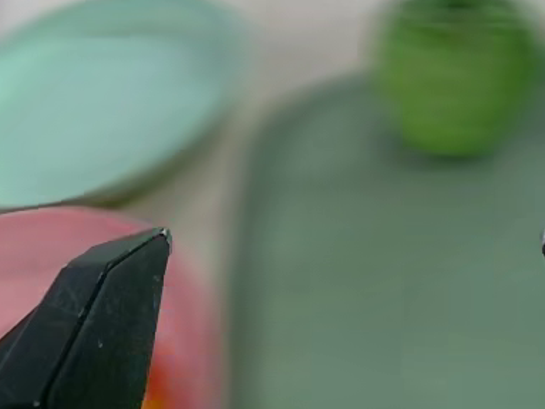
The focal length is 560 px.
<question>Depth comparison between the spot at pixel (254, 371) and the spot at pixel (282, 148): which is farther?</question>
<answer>The spot at pixel (282, 148).</answer>
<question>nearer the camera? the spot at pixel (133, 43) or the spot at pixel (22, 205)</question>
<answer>The spot at pixel (22, 205).</answer>
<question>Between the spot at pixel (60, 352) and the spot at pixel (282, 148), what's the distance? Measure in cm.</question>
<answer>Approx. 22.0 centimetres.</answer>
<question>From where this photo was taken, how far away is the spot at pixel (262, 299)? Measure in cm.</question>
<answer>Approx. 22.4 centimetres.</answer>
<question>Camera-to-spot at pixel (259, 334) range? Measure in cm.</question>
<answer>Approx. 21.4 centimetres.</answer>
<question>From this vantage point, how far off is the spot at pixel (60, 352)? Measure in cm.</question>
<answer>Approx. 6.5 centimetres.</answer>
